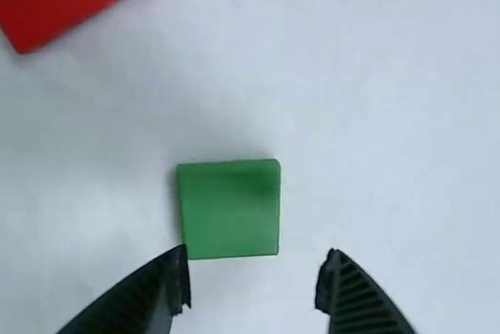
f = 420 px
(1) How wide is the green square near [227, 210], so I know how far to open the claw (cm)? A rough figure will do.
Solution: 4 cm
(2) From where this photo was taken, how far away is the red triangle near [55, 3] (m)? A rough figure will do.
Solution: 0.12 m
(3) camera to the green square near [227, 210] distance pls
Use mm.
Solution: 149 mm
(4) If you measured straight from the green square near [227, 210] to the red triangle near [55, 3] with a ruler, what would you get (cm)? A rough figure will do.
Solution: 8 cm
